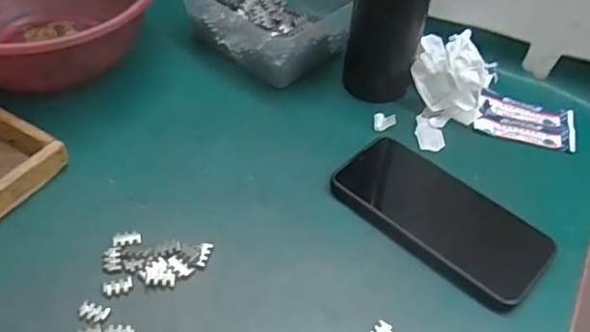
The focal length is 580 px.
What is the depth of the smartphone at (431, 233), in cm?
44.0
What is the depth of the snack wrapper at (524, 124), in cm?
53.2
